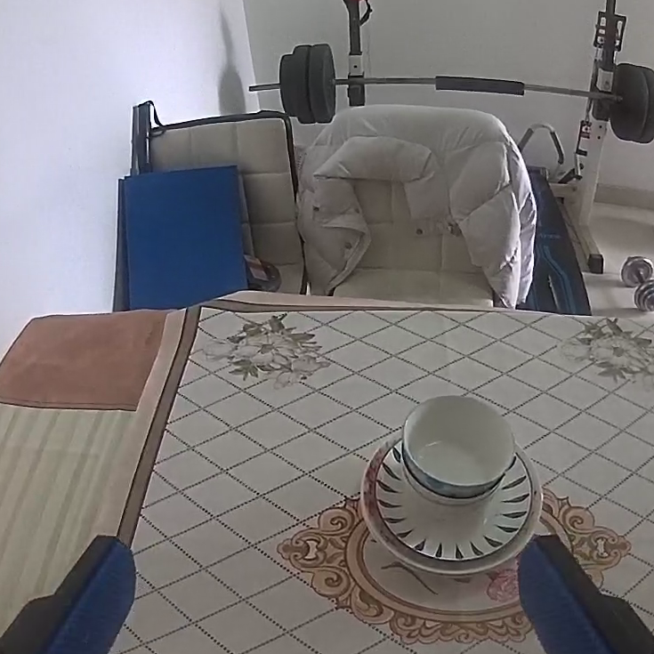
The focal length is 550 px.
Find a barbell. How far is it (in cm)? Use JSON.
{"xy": [638, 110], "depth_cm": 161.0}
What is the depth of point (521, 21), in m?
1.806
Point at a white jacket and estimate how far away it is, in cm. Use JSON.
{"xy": [460, 167], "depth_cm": 117.2}
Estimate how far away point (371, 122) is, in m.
1.166
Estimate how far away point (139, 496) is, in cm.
66.9
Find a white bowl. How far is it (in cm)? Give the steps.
Pixel: (460, 448)
Edge pixels: (401, 448), (515, 448)
Size in pixels = 515 − 401 = 114 px
Physical size ≈ 11.8 cm
Distance = focal length × physical size ÷ size in pixels = 550 × 11.8 ÷ 114 = 56.9 cm
